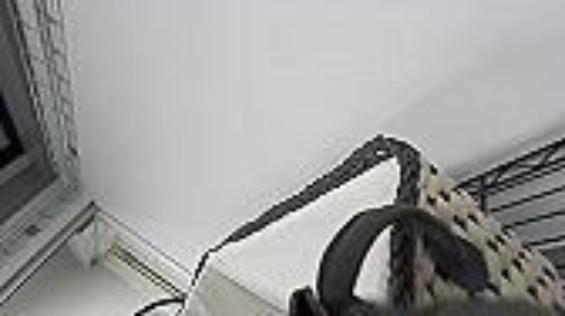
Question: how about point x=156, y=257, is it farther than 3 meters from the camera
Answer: nope

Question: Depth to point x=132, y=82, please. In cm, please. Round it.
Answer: 66

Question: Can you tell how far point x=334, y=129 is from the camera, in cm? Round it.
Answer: 50

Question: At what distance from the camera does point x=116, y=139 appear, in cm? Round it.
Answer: 88

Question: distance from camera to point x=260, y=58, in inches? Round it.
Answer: 19

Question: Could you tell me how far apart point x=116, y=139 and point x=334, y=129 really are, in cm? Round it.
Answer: 69

